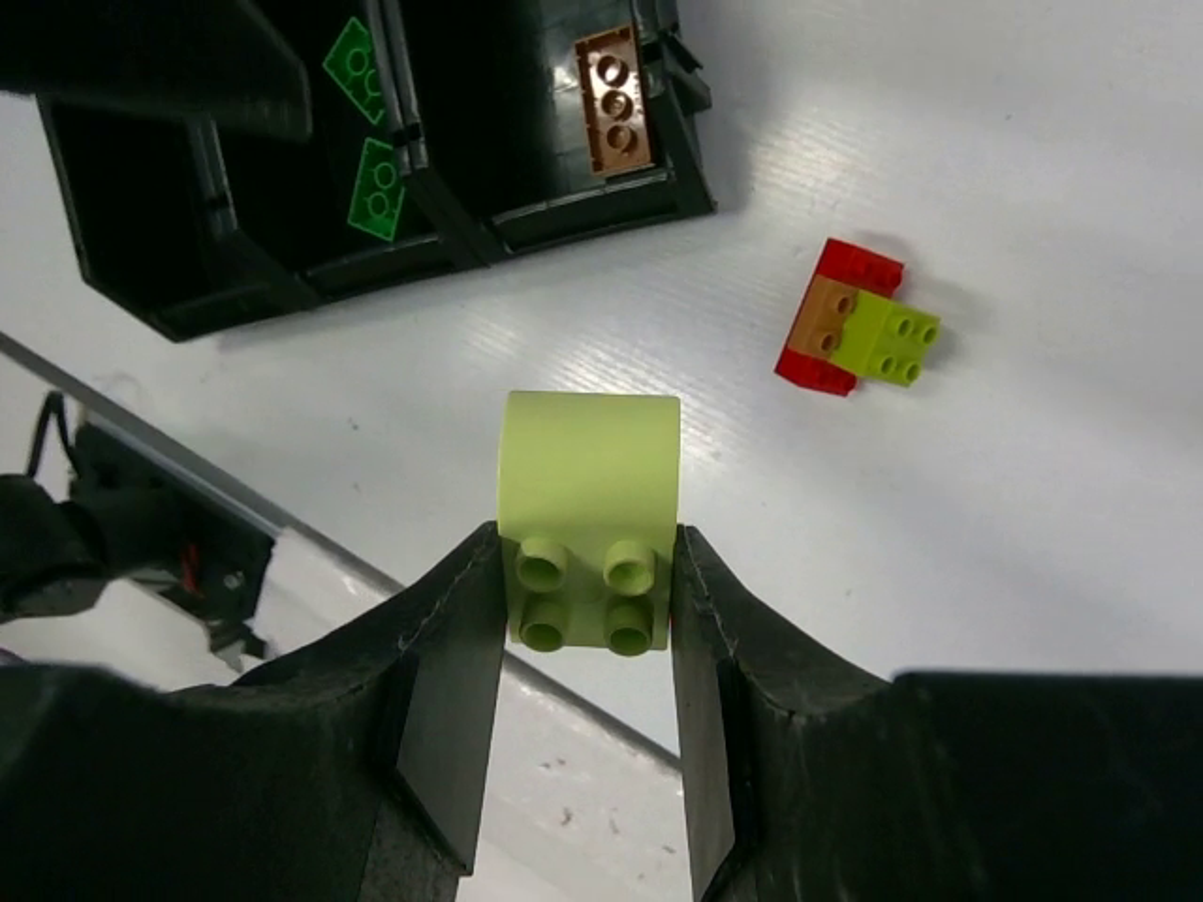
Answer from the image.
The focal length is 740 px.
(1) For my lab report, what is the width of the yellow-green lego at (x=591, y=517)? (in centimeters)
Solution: 3.1 centimeters
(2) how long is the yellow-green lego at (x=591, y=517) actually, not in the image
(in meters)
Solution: 0.048 meters
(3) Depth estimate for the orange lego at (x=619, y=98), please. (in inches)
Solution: 13.9 inches
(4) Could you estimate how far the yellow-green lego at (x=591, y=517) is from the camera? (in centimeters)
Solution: 12.9 centimeters
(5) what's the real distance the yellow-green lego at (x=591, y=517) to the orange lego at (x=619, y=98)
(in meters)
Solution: 0.286 meters
